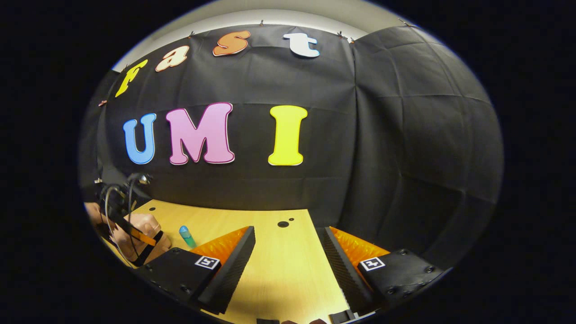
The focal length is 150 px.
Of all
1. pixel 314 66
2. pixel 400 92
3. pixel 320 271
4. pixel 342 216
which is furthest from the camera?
pixel 342 216

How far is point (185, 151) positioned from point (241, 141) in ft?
0.976

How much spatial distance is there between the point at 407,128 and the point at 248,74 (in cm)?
78.4

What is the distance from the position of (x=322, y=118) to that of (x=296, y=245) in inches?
25.87

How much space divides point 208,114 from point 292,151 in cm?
44.5

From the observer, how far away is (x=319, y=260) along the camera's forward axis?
1.249 feet

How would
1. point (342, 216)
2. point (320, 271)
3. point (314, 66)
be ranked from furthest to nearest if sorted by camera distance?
point (342, 216)
point (314, 66)
point (320, 271)

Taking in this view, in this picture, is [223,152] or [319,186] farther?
[319,186]

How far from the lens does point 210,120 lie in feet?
1.821

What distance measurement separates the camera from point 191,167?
0.600 meters

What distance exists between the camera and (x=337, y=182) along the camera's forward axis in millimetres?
774

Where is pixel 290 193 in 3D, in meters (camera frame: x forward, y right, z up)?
(0.742, 0.010, -0.163)

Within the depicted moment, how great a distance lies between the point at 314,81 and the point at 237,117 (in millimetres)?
434

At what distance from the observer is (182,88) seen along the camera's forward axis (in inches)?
18.90

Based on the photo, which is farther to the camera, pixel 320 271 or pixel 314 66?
pixel 314 66

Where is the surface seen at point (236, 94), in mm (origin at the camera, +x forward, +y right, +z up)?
(556, -238, 368)

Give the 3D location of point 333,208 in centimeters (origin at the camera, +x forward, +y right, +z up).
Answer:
(82.0, 27.0, -29.6)

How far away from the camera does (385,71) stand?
478mm

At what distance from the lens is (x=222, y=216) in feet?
2.159

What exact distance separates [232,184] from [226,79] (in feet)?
1.930

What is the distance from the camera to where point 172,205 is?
0.654 meters

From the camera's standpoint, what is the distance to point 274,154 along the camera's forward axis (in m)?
0.660

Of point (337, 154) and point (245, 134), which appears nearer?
point (245, 134)
